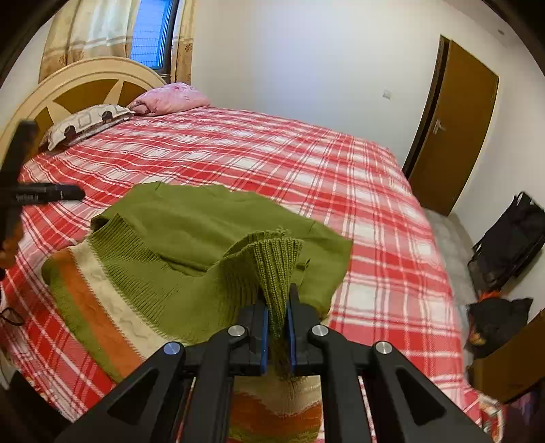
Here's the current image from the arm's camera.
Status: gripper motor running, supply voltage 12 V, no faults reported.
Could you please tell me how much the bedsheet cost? I can't tell from a photo.
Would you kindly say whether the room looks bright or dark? The room looks bright and well lit.
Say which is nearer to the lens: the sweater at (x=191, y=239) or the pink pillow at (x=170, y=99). the sweater
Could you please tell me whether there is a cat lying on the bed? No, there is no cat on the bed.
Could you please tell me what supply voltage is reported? The reported supply voltage is 12 V.
